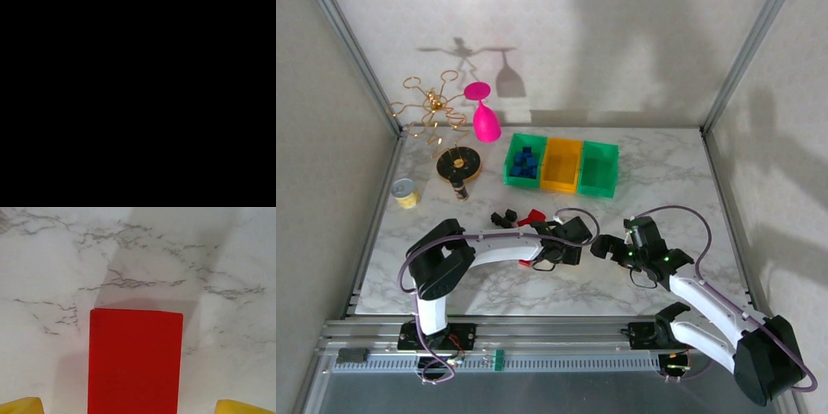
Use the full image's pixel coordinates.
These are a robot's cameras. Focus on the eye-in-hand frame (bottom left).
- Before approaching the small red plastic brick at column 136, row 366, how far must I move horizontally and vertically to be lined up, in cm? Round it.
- 0cm to the right; 2cm up
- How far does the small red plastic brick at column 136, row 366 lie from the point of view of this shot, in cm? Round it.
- approximately 9cm
